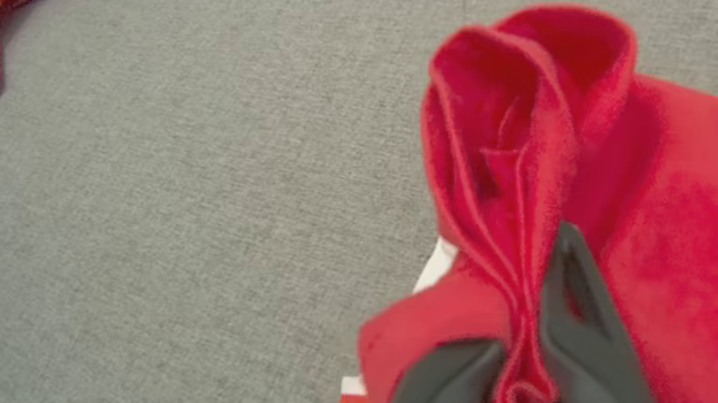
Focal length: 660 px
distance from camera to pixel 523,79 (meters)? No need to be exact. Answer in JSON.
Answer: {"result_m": 0.11}
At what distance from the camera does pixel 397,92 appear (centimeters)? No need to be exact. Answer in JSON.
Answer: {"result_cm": 24}
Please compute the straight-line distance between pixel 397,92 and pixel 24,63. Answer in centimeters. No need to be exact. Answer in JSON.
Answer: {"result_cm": 26}
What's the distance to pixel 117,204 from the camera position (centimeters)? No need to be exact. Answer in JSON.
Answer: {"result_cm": 29}
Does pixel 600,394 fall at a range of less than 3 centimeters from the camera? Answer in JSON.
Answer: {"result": false}
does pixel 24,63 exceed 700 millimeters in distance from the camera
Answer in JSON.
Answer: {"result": false}
